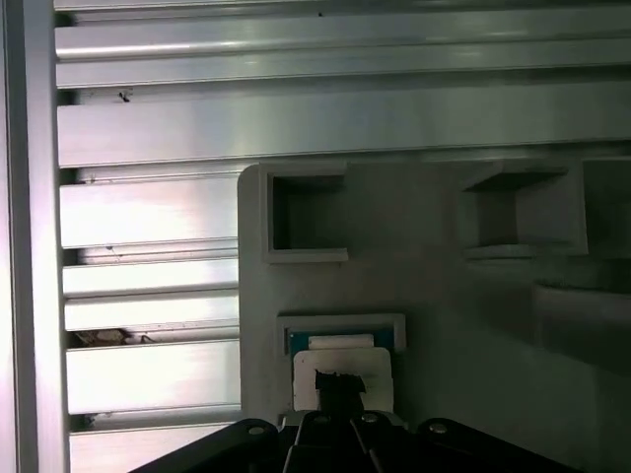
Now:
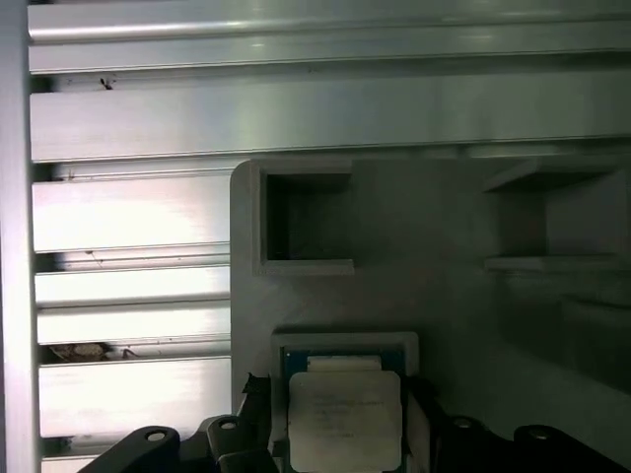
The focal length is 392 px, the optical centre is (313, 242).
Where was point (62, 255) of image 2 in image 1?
[86, 251]
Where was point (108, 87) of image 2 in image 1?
[126, 99]
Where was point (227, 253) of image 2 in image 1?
[232, 247]
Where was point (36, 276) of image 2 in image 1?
[64, 269]
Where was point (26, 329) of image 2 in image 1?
[55, 318]
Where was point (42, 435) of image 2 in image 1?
[70, 412]
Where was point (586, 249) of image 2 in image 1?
[547, 239]
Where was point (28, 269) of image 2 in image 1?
[56, 263]
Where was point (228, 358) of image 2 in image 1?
[235, 340]
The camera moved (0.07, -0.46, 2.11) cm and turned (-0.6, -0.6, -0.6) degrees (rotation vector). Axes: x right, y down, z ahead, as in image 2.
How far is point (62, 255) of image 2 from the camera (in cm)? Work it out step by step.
Same point in image 1: (86, 251)
Lens distortion: small
Without the rotation = (86, 251) rotated by (0.6, 0.6, 0.6) degrees = (91, 245)
Parallax in x = 91 − 62 = 29 px
Pixels from centre = 91 − 313 = -222 px
Depth = (focal length × move right − pixels from centre × move ahead) / parallax = (392 × 0.07 − (-222) × 2.11) / 29 = (27.44 − (-468.42)) / 29 = 495.86 / 29 = 17.1 cm
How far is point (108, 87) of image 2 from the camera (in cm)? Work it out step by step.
Same point in image 1: (126, 99)
Lens distortion: small
Without the rotation = (126, 99) rotated by (0.6, 0.6, 0.6) degrees = (132, 93)
Parallax in x = 132 − 108 = 24 px
Pixels from centre = 132 − 313 = -181 px
Depth = (focal length × move right − pixels from centre × move ahead) / parallax = (392 × 0.07 − (-181) × 2.11) / 24 = (27.44 − (-381.91)) / 24 = 409.35 / 24 = 17.1 cm
